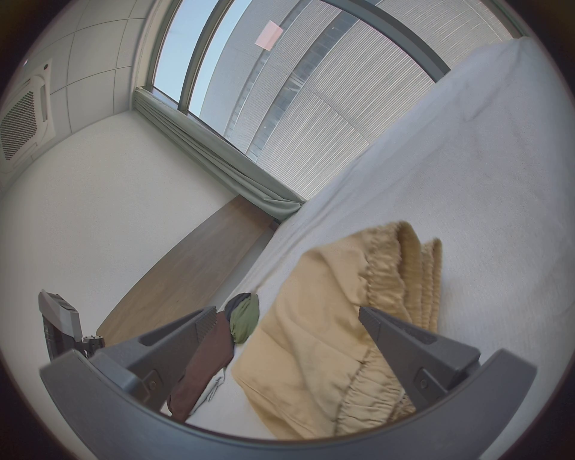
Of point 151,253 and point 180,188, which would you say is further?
point 180,188

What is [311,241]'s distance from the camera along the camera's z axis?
0.438m

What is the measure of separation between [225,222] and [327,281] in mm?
1120

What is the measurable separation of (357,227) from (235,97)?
1.344 m

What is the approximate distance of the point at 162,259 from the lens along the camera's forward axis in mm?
789

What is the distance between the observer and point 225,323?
407 mm

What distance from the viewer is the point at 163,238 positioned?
2.864 feet

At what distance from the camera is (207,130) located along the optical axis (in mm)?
1106

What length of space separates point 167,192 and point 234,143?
688 mm

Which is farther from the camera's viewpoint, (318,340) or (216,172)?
(216,172)

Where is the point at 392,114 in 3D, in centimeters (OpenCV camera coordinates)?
(64.2, -70.0, 68.7)

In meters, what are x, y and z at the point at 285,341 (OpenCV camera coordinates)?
(-0.001, 0.108, 0.132)

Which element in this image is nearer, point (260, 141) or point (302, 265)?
point (302, 265)

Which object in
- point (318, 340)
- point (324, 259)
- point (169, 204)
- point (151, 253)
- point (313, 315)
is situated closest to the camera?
point (318, 340)

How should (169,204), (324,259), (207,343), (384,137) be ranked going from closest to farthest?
(324,259) → (207,343) → (384,137) → (169,204)

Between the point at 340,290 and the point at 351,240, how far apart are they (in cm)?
5.5

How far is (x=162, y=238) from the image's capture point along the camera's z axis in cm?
86.4

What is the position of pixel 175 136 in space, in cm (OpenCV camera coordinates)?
(-106.9, -90.9, 115.8)

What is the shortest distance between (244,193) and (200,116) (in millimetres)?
920

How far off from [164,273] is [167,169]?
0.944 m

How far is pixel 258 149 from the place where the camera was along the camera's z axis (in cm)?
115.3

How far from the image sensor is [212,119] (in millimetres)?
1129

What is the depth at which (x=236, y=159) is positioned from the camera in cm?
113.7
